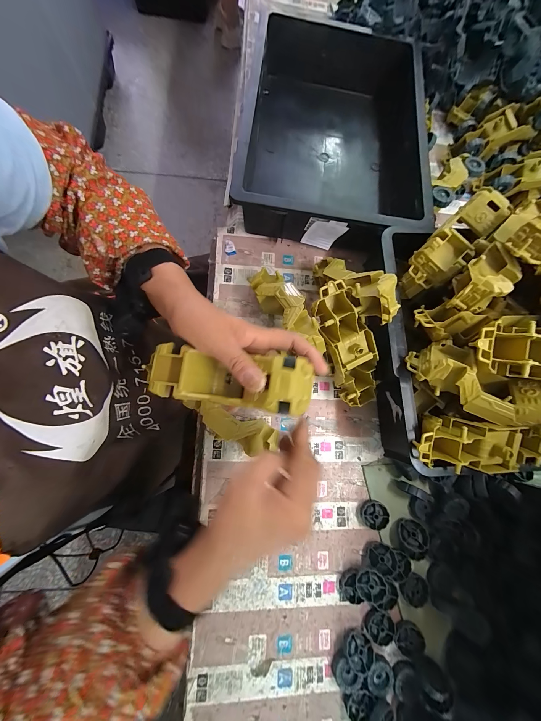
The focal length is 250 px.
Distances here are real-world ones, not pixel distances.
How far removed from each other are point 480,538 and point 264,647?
334 mm

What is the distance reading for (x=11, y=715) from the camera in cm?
18.1

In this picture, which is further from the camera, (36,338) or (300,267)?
(300,267)

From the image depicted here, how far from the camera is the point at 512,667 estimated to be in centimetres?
31.5

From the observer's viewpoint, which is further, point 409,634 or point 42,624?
point 409,634

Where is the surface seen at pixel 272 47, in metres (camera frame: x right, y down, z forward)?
(0.004, -0.658, 0.527)

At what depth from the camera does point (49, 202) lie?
0.849ft

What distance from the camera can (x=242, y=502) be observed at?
0.199 metres

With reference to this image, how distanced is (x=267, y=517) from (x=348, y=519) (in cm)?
24.8

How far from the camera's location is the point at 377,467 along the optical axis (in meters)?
0.395

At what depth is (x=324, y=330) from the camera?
0.335 metres

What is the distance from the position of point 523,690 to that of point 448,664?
75 mm

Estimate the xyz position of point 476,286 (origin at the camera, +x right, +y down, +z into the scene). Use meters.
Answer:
(0.223, -0.080, 0.272)

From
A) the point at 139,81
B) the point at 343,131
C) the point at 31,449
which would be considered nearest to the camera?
the point at 31,449

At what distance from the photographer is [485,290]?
27.0 cm

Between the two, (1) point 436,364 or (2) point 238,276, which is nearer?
(1) point 436,364

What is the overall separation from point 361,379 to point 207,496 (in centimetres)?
28.2

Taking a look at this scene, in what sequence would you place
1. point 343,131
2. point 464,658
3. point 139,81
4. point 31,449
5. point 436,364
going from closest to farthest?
point 31,449
point 436,364
point 464,658
point 343,131
point 139,81

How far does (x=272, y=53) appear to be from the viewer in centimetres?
53.5

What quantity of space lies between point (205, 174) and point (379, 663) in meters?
1.813

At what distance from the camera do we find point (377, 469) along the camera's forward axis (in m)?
0.395

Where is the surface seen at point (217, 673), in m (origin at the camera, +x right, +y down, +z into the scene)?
(-0.067, 0.395, 0.317)

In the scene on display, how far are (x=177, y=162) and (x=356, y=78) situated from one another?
1.159 metres
